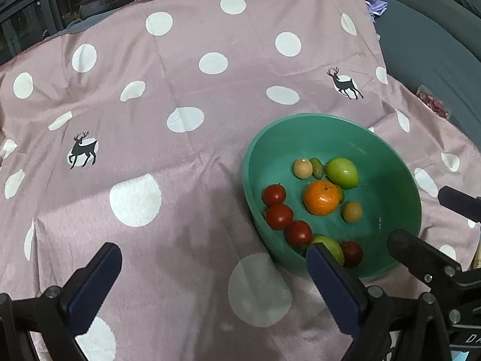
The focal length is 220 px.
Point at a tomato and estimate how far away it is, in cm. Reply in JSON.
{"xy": [278, 215], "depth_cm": 23.3}
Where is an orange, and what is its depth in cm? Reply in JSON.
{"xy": [320, 197], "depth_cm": 22.9}
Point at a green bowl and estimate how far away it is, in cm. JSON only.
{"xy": [388, 195], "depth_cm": 22.2}
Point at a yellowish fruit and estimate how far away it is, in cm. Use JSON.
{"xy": [302, 166], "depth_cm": 27.4}
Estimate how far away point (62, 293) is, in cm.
6.1
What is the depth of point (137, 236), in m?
0.252
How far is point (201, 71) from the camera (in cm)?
46.3
